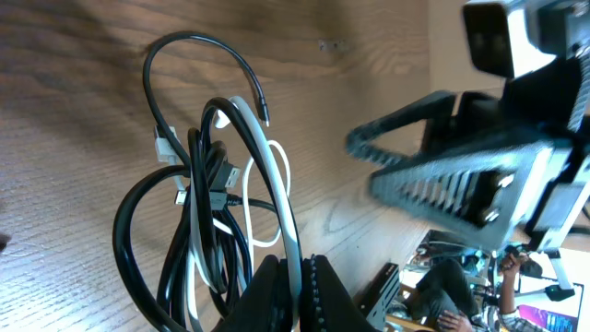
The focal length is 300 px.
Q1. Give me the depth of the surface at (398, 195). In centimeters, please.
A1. roughly 15.8 cm

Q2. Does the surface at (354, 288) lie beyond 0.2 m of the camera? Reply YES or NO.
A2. YES

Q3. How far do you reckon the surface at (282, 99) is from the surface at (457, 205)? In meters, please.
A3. roughly 0.239 m

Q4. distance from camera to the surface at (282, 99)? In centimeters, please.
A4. roughly 35.0 cm

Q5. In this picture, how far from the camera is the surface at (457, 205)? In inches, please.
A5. roughly 6.3 in

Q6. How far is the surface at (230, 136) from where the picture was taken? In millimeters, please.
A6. roughly 292 mm

